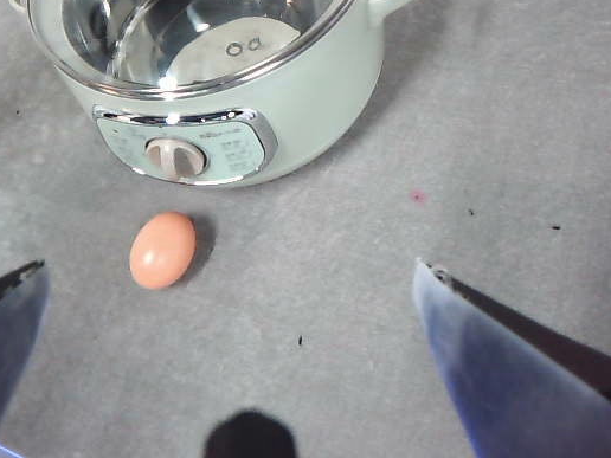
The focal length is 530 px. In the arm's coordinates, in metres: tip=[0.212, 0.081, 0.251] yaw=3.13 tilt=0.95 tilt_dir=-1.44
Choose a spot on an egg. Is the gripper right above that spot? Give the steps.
Egg: at (161, 251)
Where the gripper would land: (317, 417)
Gap right in the picture: about -0.098 m
Gap up in the picture: about 0.102 m
Picture right, in the arm's axes = (cos(yaw), sin(yaw)) = (cos(3.13), sin(3.13)) = (-1.000, 0.012)
Picture up, in the arm's axes = (-sin(yaw), cos(yaw)) = (-0.012, -1.000)
Move = gap right * picture right + gap up * picture up = -0.098 * (-1.000, 0.012) + 0.102 * (-0.012, -1.000) = (0.097, -0.103) m
New position = tip + move = (0.212, 0.081) + (0.097, -0.103) = (0.309, -0.022) m
Distance to move = sqrt(0.097^2 + (-0.103)^2) = 0.141 m
Lined up (within 0.02 m)? 0.141 >= 0.02, so no
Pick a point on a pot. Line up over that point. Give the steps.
Pot: at (329, 116)
Where the gripper would land: (317, 417)
Gap right in the picture: about 0.026 m
Gap up in the picture: about 0.178 m
Picture right, in the arm's axes = (cos(yaw), sin(yaw)) = (cos(3.13), sin(3.13)) = (-1.000, 0.012)
Picture up, in the arm's axes = (-sin(yaw), cos(yaw)) = (-0.012, -1.000)
Move = gap right * picture right + gap up * picture up = 0.026 * (-1.000, 0.012) + 0.178 * (-0.012, -1.000) = (-0.028, -0.178) m
New position = tip + move = (0.212, 0.081) + (-0.028, -0.178) = (0.184, -0.097) m
Distance to move = sqrt((-0.028)^2 + (-0.178)^2) = 0.180 m
Lined up before the move (within 0.02 m)? 0.180 >= 0.02, so no
